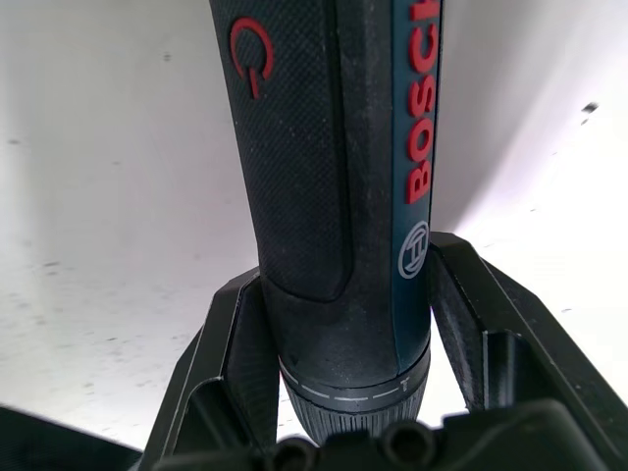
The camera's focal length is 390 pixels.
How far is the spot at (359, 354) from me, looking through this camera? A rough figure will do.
I'd estimate 0.08 metres.

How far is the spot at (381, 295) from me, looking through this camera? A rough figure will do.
I'd estimate 0.07 metres.

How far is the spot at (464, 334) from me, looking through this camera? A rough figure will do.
I'd estimate 0.07 metres.

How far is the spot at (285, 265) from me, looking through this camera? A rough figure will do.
I'd estimate 0.07 metres.

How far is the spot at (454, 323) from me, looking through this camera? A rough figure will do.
I'd estimate 0.07 metres.

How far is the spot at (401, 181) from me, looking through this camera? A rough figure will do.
I'd estimate 0.06 metres.

